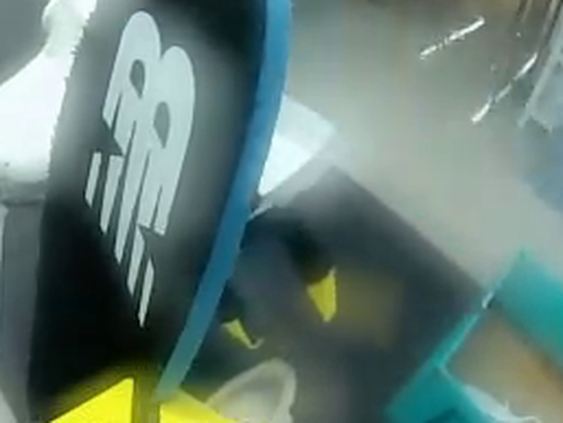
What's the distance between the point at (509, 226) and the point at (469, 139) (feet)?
2.0 feet
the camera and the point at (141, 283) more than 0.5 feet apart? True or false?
False
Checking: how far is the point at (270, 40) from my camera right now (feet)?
0.3 feet
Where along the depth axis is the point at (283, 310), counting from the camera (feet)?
2.2 feet
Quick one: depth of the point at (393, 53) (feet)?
9.8 feet
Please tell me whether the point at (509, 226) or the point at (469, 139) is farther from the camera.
The point at (469, 139)
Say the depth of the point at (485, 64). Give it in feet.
10.5 feet
